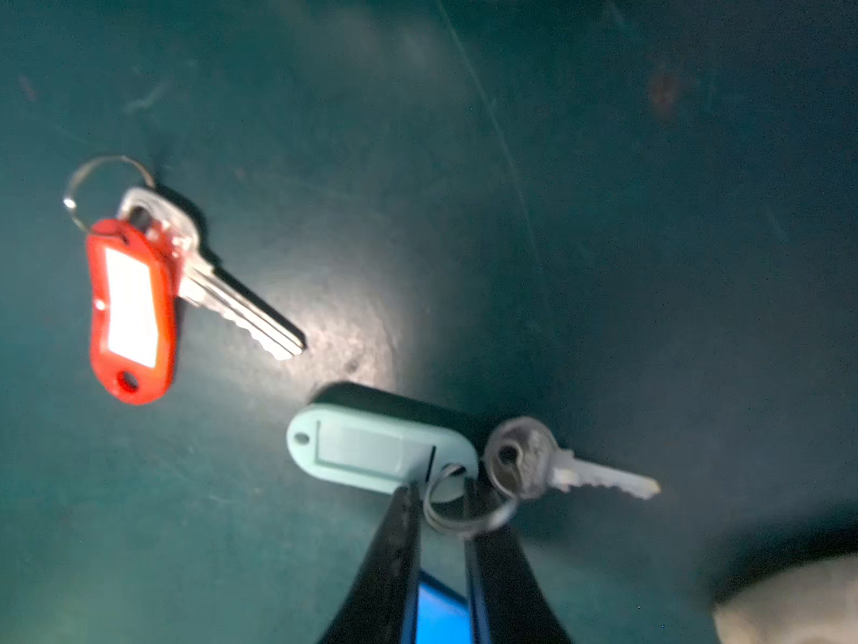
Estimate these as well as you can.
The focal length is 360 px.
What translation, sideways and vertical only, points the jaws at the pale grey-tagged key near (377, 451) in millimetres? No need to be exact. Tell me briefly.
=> 18 mm to the left and 17 mm up.
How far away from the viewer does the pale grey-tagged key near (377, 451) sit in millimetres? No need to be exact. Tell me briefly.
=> Looks like 92 mm.
